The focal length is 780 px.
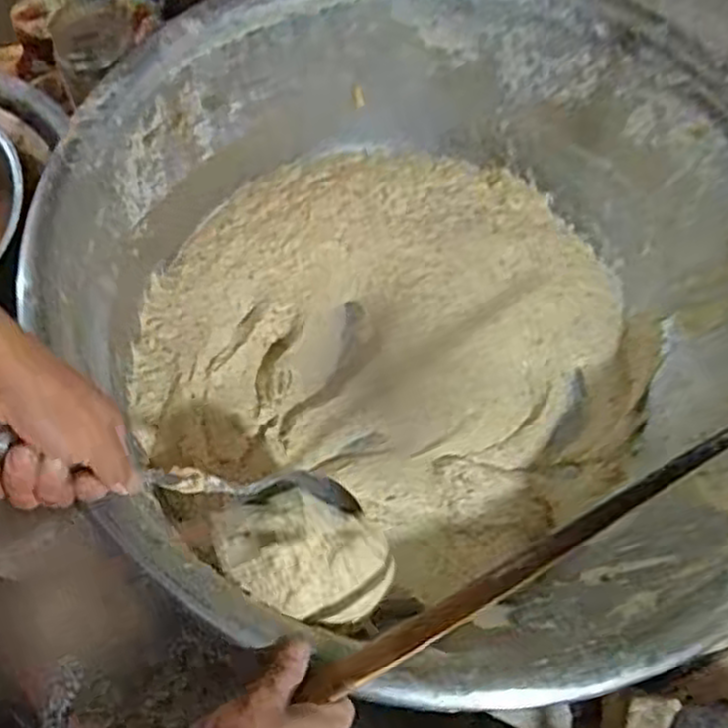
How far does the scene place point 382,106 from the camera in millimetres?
816

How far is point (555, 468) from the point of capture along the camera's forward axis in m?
0.746

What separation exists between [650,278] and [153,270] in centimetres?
46.0

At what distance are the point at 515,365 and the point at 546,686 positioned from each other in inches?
13.93

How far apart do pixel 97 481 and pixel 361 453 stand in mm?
340

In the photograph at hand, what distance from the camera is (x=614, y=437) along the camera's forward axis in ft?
2.499

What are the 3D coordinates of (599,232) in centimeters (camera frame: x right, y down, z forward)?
(21.6, -11.5, 84.4)

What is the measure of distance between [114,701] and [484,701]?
2.945ft

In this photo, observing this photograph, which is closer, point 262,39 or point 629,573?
point 629,573

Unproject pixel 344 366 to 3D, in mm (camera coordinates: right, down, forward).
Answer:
(-22, 7, 753)

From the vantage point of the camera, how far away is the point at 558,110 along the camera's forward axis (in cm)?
80.5

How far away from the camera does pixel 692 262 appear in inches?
30.50

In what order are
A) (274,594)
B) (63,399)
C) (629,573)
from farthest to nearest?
(629,573) → (274,594) → (63,399)

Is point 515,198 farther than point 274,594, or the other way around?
point 515,198

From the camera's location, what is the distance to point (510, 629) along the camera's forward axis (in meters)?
0.614

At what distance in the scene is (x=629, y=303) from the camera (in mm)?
821

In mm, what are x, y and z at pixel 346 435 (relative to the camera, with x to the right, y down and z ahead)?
(-18, 68, 717)

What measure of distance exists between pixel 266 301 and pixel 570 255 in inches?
11.68

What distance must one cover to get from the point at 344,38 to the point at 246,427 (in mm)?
347

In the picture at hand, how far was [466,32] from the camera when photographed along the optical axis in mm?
778

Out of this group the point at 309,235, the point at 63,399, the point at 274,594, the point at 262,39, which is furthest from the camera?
the point at 309,235

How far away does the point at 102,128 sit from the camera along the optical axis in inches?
24.59
